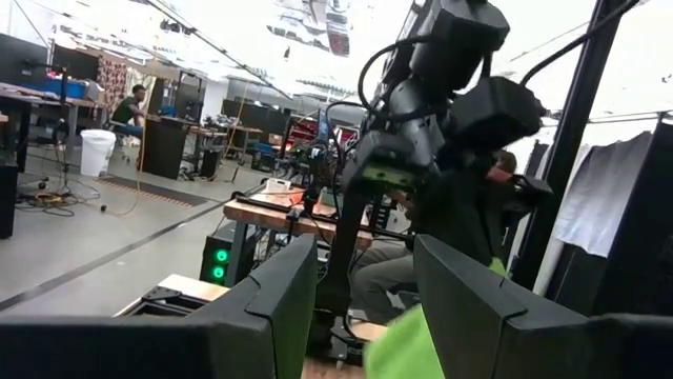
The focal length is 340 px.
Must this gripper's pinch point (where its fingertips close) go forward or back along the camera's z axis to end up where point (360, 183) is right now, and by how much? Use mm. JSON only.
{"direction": "forward", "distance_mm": 152}

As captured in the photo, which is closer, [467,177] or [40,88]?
[467,177]

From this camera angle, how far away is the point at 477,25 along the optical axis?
26.2 cm

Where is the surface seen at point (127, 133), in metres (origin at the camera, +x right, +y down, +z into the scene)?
(-3.176, -0.888, 5.081)

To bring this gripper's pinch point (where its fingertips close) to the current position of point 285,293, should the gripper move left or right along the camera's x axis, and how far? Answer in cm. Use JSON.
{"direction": "left", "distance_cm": 2.1}

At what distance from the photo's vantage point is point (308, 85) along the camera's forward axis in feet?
18.011

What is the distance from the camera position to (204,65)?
539.9 centimetres

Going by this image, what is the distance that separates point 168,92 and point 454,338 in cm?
610.3

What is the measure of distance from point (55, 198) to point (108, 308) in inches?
83.77

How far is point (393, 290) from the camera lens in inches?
77.91

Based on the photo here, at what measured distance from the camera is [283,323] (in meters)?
0.063

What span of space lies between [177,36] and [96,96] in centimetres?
156.0

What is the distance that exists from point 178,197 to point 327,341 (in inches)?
173.67

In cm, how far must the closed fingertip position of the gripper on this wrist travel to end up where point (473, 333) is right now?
4.5

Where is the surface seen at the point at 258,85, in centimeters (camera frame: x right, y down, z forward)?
(-130.8, -172.5, 551.4)

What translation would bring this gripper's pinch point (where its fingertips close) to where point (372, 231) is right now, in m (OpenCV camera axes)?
(0.172, 0.189, 1.716)

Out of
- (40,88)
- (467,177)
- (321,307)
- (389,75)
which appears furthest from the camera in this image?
(40,88)

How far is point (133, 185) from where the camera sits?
462.2 cm

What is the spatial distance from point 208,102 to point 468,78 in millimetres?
5856

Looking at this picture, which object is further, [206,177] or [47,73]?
[206,177]

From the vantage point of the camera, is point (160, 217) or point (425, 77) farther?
point (160, 217)

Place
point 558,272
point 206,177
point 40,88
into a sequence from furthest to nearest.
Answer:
point 206,177 → point 40,88 → point 558,272

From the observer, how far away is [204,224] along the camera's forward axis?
385.2 cm

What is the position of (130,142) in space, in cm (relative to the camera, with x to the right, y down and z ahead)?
(-322.6, -76.8, 524.2)

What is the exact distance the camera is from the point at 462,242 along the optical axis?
0.803 feet

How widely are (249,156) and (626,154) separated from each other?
15.993 feet

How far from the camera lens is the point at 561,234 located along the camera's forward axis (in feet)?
10.662
